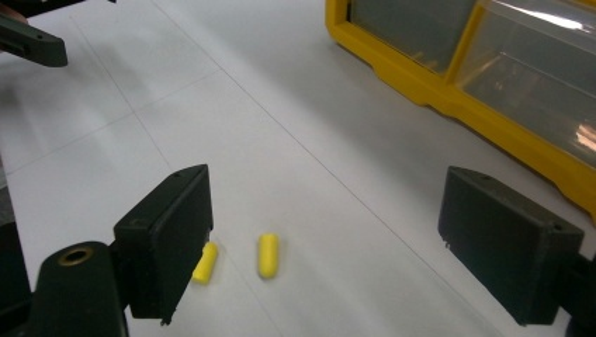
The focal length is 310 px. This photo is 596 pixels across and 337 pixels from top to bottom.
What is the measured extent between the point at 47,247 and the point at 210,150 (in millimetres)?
126

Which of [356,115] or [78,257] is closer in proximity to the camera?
[78,257]

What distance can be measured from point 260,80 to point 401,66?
12.7 centimetres

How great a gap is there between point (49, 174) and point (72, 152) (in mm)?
24

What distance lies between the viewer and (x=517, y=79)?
0.196m

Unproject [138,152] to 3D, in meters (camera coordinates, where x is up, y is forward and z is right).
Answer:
(0.013, 0.248, -0.129)

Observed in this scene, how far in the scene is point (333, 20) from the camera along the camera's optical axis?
0.290 m

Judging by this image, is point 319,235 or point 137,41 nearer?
point 319,235

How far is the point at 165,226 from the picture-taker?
0.068 metres

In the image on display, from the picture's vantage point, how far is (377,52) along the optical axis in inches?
10.54

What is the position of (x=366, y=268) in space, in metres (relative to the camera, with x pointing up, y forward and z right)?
(-0.061, 0.185, 0.042)

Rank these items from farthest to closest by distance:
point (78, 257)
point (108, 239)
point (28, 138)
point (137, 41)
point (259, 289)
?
1. point (137, 41)
2. point (28, 138)
3. point (108, 239)
4. point (259, 289)
5. point (78, 257)

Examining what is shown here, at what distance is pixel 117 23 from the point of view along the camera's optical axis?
14.19 inches

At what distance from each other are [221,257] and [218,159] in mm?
80

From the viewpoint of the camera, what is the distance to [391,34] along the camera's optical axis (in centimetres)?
26.1

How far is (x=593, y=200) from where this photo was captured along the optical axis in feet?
0.596

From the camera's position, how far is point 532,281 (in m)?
0.067

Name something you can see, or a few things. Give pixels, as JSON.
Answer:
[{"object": "earplugs", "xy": [205, 264]}]
